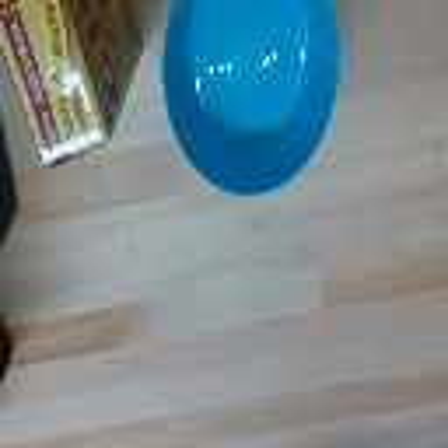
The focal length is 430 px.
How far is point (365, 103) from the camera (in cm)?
35.4
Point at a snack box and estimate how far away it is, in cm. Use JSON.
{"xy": [68, 75], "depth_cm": 21.8}
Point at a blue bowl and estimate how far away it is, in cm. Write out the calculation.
Pixel: (250, 92)
Endpoints: (166, 98), (334, 98)
Size in the image = 334 - 166 = 168 px
Real size ≈ 13.0 cm
Depth = focal length * real size / size in the image = 430 * 13.0 / 168 = 33.3 cm
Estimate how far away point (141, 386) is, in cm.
46.0
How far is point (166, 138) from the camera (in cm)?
36.8
